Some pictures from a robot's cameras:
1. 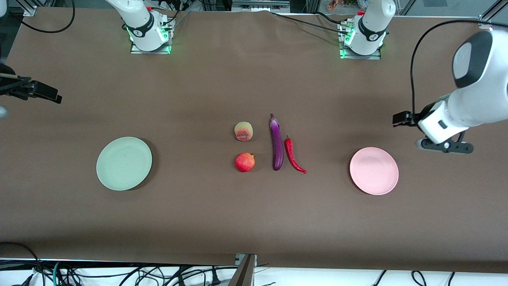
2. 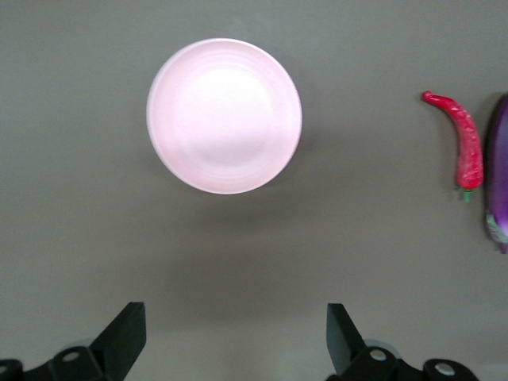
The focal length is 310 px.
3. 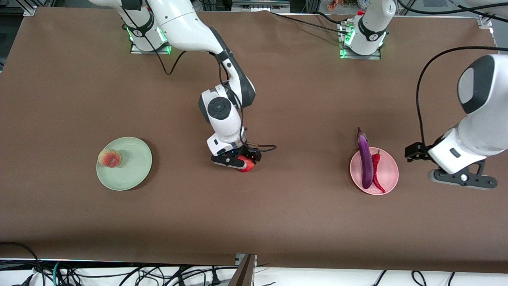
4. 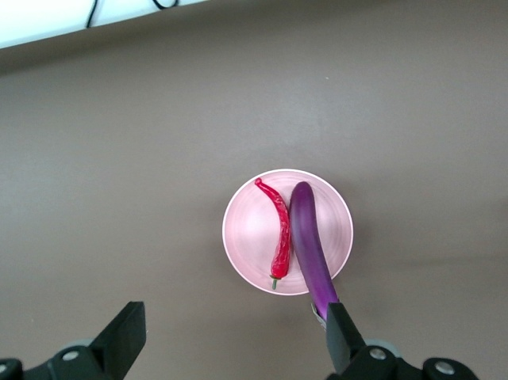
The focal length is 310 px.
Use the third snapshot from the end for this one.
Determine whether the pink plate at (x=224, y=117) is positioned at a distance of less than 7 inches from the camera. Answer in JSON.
{"answer": false}

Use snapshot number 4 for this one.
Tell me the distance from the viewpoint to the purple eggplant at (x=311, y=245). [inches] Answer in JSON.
{"answer_in": 16.9}

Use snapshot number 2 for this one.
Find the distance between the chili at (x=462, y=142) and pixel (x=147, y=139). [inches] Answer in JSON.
{"answer_in": 17.4}

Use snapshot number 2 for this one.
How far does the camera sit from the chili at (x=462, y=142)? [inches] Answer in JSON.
{"answer_in": 16.9}

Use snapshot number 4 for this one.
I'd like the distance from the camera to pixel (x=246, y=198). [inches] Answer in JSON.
{"answer_in": 18.6}

